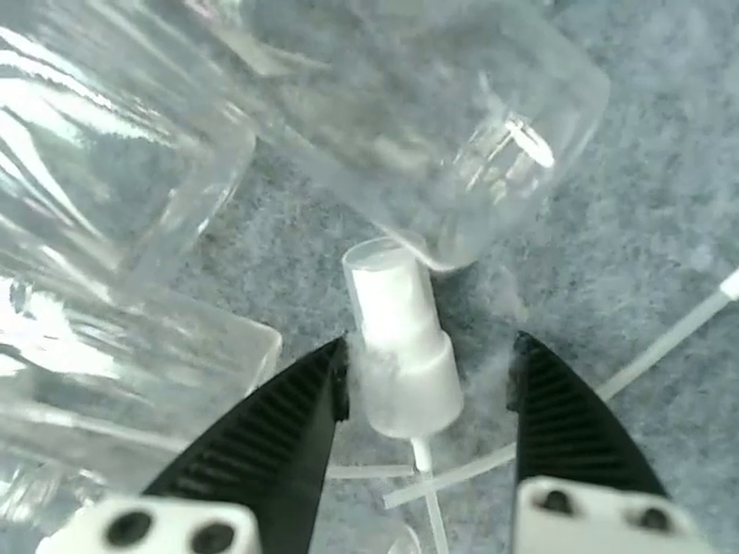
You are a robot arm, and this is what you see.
Pick the nearer of the surface at [576, 495] and the surface at [661, 135]. Reply in plain English. The surface at [576, 495] is nearer the lens.
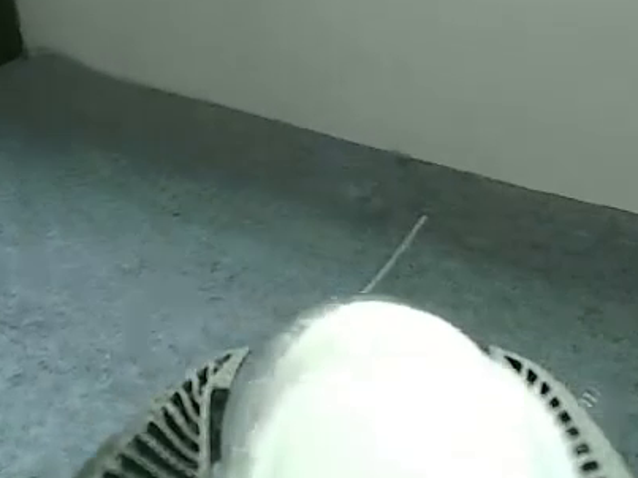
Pick the nearer of the surface at [550, 342] and the surface at [393, 73]. Reply in plain English. The surface at [550, 342] is nearer the lens.
